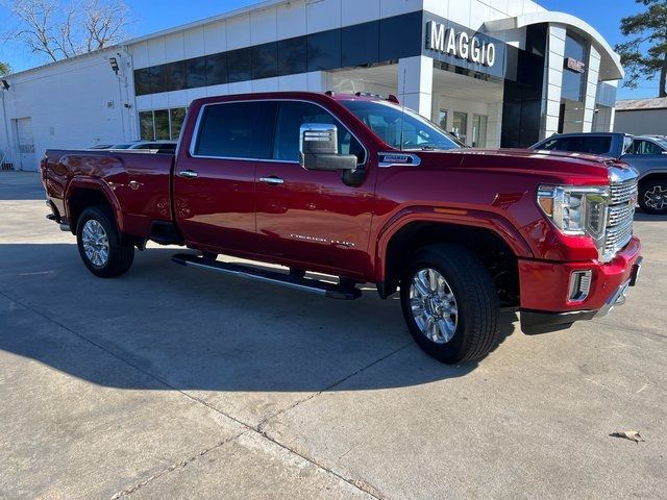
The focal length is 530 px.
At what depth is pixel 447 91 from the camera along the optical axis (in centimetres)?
2070

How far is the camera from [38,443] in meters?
2.95

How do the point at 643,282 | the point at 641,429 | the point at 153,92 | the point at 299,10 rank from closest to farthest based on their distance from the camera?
the point at 641,429, the point at 643,282, the point at 299,10, the point at 153,92

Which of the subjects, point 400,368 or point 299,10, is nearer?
point 400,368

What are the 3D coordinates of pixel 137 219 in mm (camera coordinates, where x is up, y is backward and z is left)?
(338, -5859, 2159)

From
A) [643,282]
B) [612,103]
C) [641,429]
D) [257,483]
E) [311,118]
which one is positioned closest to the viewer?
[257,483]

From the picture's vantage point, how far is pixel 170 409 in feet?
10.8

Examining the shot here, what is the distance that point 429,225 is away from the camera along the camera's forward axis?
3.94 meters

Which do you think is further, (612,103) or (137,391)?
(612,103)

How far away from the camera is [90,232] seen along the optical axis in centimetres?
644

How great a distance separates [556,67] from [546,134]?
8.56 ft

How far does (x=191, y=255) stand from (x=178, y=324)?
1123mm

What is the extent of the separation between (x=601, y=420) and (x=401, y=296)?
1608 millimetres

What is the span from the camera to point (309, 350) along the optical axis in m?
4.22

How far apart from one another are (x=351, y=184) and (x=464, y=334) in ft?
4.61

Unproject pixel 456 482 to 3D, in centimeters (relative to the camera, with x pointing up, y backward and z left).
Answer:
(-114, -260, -60)

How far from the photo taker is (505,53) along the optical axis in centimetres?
1742

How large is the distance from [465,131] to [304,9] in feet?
37.3

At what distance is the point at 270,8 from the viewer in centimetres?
1673

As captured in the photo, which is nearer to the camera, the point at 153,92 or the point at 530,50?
the point at 530,50

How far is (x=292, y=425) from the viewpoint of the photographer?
3121 millimetres

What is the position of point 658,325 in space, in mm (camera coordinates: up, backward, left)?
(-687, -4852, -2954)

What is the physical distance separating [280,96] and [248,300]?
208 cm
